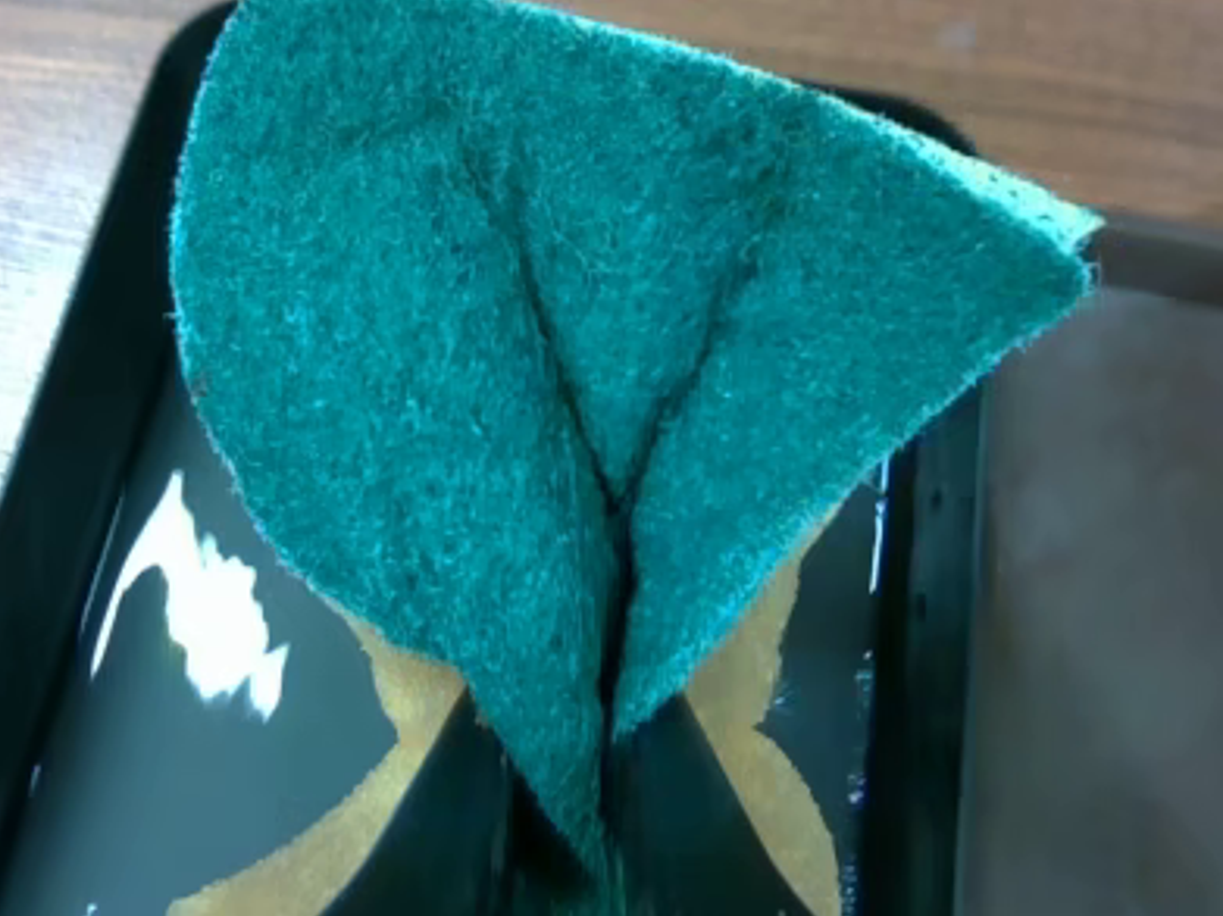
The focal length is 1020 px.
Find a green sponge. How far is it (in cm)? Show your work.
Location: (592, 286)
Edges: (228, 23), (815, 520)
Span in pixels = sqrt((815 - 228)^2 + (520 - 23)^2) = 769 px
True span ≈ 5.8 cm
Distance = focal length * true span / span in pixels = 1020 * 5.8 / 769 = 7.7 cm
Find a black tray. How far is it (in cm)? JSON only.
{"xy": [79, 808], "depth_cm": 20.9}
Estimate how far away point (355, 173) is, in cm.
7.8
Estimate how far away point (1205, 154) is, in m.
0.273
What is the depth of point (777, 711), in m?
0.219
